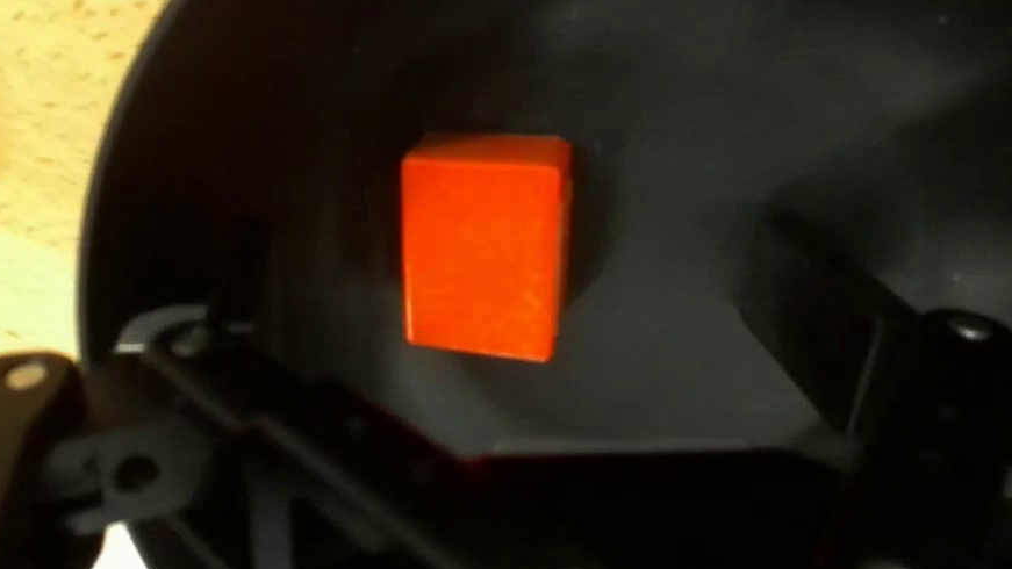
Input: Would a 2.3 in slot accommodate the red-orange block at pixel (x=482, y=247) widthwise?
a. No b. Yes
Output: b
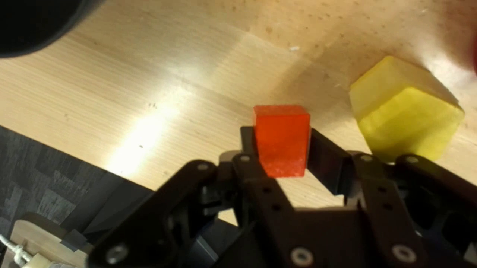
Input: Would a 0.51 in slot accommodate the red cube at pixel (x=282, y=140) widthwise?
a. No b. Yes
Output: a
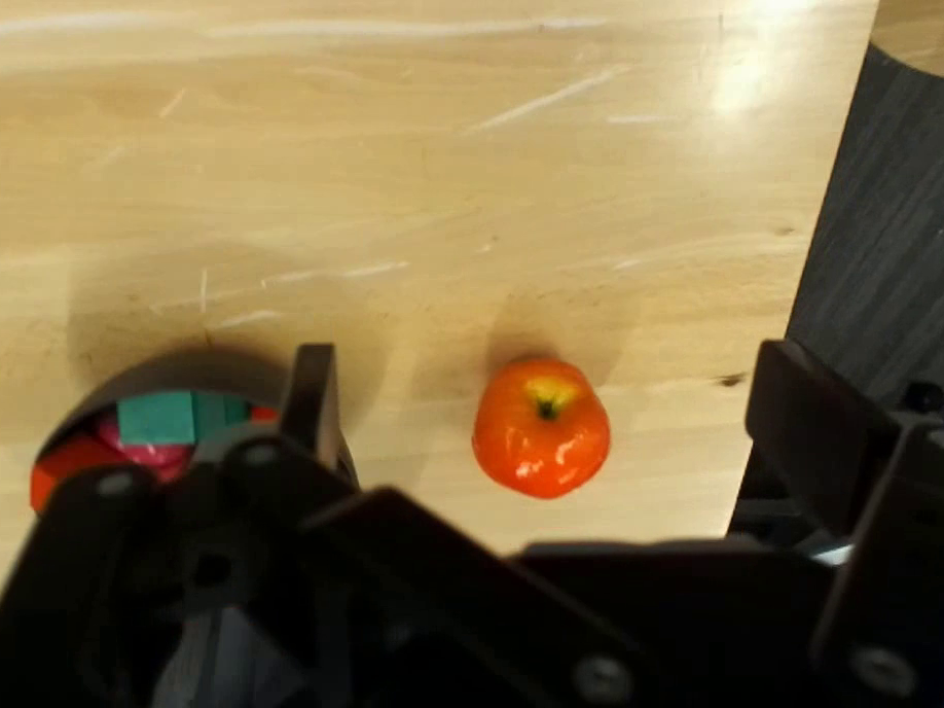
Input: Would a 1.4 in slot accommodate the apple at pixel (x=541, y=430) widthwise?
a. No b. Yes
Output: a
